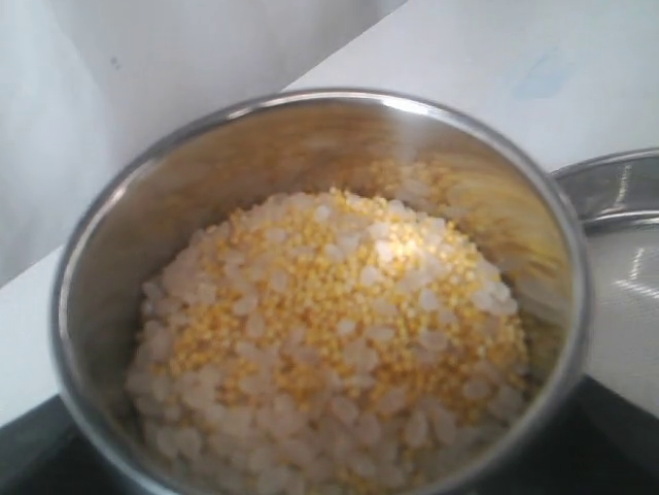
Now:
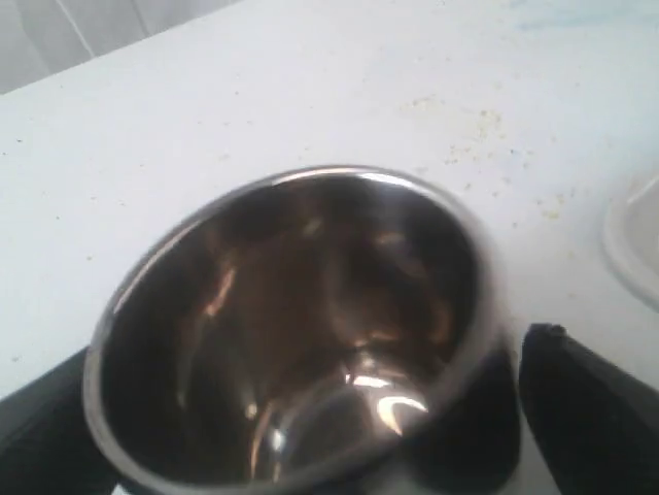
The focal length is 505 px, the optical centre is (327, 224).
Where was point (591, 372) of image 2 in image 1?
on the gripper
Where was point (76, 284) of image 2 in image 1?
out of view
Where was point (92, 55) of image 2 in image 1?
out of view
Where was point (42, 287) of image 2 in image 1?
out of view
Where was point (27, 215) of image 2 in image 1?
out of view
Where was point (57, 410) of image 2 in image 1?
on the gripper
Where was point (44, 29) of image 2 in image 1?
out of view
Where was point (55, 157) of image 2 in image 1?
out of view
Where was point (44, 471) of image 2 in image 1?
on the gripper
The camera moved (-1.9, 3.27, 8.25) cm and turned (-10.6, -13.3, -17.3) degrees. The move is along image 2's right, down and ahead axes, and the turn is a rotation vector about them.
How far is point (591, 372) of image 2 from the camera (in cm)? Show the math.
Match in image 1: it moves with the camera, so can't triangulate
Depth by eye ≈ 9.1 cm
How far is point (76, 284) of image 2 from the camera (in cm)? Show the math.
Match in image 1: out of view, so can't triangulate
Depth by eye ≈ 21.3 cm
